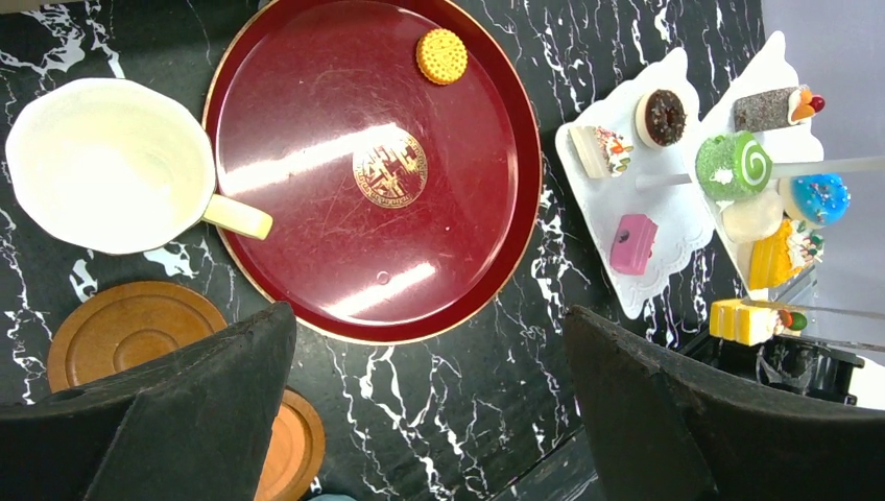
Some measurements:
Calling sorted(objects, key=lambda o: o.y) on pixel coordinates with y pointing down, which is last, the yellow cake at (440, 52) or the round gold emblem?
the round gold emblem
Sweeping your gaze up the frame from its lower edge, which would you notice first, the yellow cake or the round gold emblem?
the round gold emblem
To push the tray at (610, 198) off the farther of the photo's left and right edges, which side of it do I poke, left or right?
right
